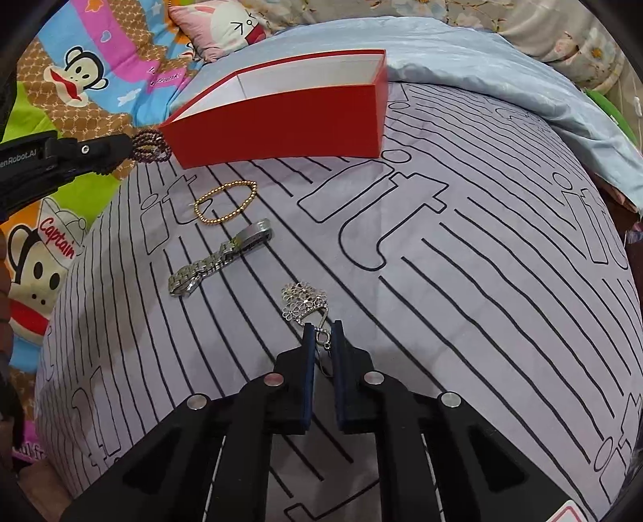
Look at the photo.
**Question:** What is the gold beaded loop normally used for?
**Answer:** Wearing as jewellery

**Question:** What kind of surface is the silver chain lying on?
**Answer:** Grey fabric with black lines

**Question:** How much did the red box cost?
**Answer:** The photo can't tell us what the red box cost.

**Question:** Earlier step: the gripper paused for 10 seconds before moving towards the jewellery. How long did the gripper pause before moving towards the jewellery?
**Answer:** 10 seconds

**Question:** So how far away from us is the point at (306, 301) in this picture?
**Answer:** 0.141 meters

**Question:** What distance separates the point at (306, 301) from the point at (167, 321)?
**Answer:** 0.104 meters

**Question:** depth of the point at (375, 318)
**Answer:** 0.128 meters

